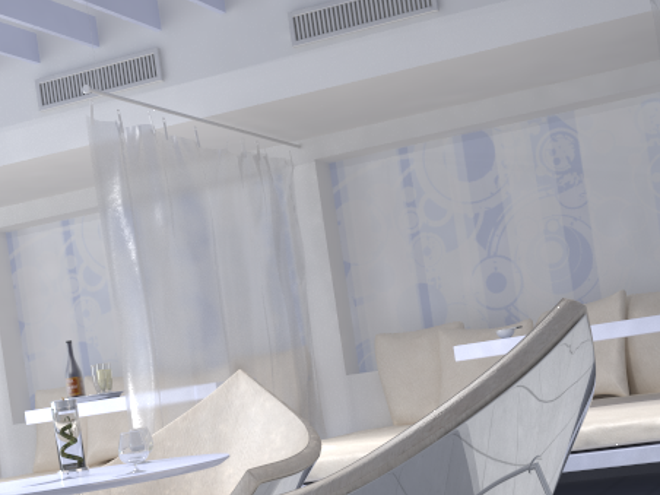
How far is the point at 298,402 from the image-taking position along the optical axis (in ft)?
21.3

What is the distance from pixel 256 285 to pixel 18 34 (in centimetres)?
169

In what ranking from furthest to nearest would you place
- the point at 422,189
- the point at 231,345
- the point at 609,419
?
the point at 422,189
the point at 231,345
the point at 609,419

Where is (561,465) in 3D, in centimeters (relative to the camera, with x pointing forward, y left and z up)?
(251, -46, -43)

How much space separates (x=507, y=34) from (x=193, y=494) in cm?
259

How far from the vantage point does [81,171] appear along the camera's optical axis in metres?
7.12

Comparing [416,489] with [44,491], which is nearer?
[416,489]

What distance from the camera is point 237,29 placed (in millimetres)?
6177

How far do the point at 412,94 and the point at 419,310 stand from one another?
4.17 ft

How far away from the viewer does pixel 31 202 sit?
781 centimetres

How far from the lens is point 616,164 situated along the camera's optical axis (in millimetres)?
6643

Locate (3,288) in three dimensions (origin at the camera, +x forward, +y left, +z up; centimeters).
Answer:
(799, 199, -25)

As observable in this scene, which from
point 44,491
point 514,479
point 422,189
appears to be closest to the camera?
point 514,479

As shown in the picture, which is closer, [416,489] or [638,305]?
[416,489]

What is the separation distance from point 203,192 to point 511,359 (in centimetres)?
383

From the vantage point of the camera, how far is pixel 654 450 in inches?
170

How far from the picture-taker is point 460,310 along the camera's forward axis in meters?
6.94

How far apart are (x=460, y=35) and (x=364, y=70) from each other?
47cm

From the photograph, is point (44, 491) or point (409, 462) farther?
point (44, 491)

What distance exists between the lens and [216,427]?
424 cm

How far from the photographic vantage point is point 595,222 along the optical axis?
263 inches

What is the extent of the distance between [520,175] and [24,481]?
13.4ft

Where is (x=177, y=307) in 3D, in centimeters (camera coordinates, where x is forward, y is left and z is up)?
(556, 65, -26)
